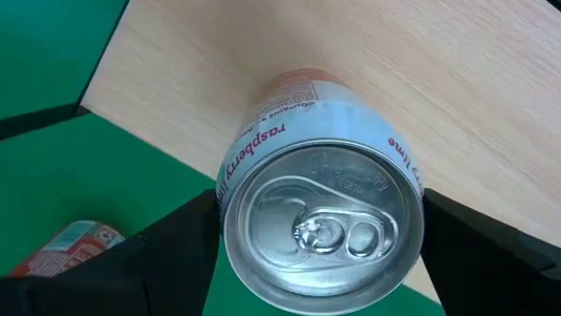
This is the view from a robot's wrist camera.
distance camera to the spot at pixel (x=33, y=27): 23 centimeters
camera-to-spot at pixel (x=348, y=0) distance: 19 centimeters
camera depth of the spot at pixel (x=55, y=244): 24 centimeters
